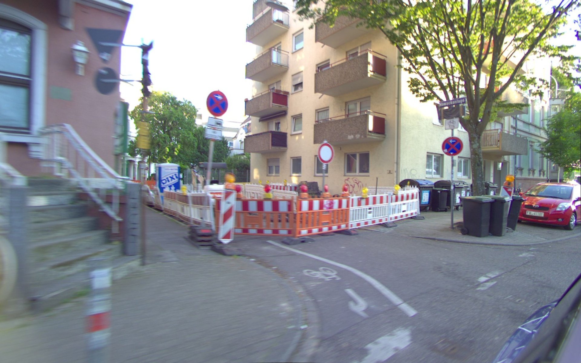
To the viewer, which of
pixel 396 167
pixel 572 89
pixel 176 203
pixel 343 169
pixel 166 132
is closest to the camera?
pixel 176 203

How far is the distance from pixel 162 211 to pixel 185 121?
37.1m

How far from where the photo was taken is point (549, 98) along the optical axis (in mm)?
28744

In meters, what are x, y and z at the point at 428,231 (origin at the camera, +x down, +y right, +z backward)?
(1.52, 4.17, -8.85)

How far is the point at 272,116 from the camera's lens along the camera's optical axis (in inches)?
878

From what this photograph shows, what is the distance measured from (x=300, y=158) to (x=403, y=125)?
7.82m

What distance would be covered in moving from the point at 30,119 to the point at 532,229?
13224mm

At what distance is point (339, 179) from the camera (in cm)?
1718

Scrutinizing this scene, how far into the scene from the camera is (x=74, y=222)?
4.28 m

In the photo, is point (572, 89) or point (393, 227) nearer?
point (393, 227)

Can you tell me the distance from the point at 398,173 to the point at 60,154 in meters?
12.8

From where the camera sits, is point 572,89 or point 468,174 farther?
point 572,89

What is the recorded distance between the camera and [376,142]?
49.8ft

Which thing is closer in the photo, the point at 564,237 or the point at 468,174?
the point at 564,237

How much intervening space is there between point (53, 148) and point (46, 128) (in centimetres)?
55

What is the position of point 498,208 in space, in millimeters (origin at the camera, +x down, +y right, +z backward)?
(804, 5868, -8316)

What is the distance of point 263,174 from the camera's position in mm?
23648

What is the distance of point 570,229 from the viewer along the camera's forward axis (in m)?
9.62

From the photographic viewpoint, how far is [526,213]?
10593 millimetres

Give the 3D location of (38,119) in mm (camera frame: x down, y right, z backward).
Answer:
(-1077, -4731, -5734)

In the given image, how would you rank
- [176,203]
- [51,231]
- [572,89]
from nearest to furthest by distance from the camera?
[51,231] → [176,203] → [572,89]

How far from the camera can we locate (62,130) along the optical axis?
19.6 ft

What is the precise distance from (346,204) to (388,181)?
6889 millimetres
